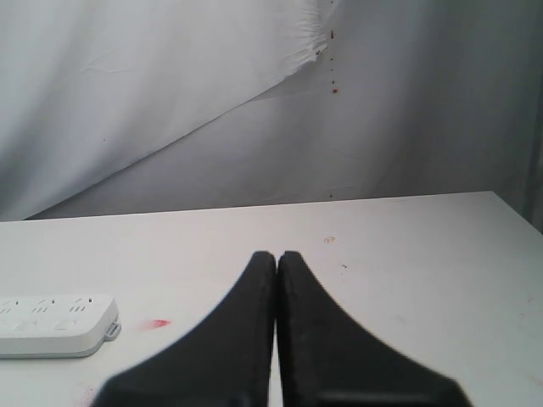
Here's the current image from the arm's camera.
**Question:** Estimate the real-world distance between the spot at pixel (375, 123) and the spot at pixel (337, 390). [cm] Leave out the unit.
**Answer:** 76.0

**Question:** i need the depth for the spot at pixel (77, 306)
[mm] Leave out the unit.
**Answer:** 437

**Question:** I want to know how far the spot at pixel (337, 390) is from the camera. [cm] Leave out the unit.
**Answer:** 5.3

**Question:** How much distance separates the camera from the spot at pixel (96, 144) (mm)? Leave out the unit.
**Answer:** 767

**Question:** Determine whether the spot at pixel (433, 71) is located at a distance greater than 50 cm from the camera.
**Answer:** yes

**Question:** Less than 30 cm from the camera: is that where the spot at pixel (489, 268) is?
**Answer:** no

